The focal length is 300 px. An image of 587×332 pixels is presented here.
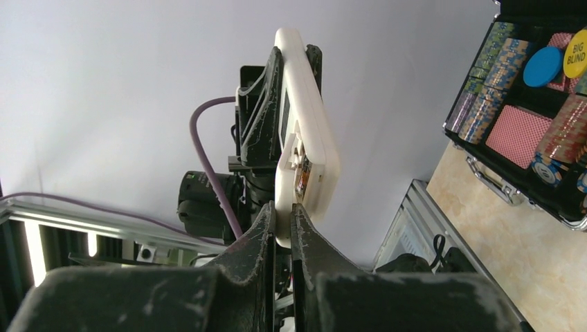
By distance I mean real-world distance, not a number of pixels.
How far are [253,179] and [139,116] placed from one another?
1.505 feet

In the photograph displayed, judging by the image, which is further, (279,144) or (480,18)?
(480,18)

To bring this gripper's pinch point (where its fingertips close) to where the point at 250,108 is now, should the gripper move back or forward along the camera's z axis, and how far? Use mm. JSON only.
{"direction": "forward", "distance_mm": 102}

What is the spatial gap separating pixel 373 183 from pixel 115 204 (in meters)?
0.620

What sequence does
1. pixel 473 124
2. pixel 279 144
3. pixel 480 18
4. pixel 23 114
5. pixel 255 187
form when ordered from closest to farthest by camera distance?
pixel 279 144 → pixel 255 187 → pixel 473 124 → pixel 480 18 → pixel 23 114

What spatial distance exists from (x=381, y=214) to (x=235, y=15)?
0.542 meters

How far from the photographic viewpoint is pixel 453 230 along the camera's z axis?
51.7cm

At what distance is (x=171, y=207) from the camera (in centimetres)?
72.5

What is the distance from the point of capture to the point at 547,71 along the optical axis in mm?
368

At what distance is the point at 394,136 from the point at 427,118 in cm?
7.5

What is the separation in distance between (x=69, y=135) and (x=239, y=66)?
405mm

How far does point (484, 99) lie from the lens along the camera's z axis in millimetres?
445

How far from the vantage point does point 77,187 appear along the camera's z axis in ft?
2.291

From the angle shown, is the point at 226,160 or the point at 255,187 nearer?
the point at 255,187

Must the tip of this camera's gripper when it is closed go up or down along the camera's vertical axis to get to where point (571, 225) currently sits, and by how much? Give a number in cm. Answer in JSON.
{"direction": "down", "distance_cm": 3.7}

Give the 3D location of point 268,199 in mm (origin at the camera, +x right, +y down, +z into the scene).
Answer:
(-24, 30, 285)

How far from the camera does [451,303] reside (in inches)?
1.26

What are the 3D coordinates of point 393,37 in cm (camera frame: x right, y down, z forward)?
(18.3, -24.1, 54.6)

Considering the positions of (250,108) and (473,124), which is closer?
(250,108)

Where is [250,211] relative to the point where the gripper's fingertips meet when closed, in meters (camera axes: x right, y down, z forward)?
(-0.041, 0.025, 0.165)

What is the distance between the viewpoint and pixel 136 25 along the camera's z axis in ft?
1.760

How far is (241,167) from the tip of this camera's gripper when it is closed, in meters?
0.090

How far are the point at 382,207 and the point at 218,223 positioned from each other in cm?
51.0

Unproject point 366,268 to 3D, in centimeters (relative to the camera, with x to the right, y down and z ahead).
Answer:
(19.9, 27.4, 81.8)

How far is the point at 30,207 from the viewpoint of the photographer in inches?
27.91

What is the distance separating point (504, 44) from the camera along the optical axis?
0.420m

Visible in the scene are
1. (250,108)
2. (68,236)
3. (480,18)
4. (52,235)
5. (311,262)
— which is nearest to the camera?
(311,262)
